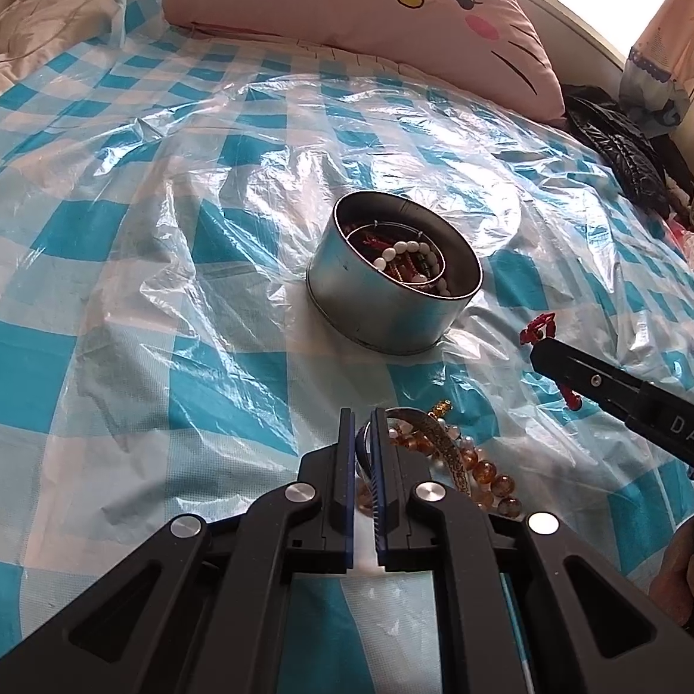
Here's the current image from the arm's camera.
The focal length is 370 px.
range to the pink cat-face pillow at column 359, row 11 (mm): 594
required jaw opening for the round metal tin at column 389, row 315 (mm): 86
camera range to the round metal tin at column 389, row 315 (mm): 190
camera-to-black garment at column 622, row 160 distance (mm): 725
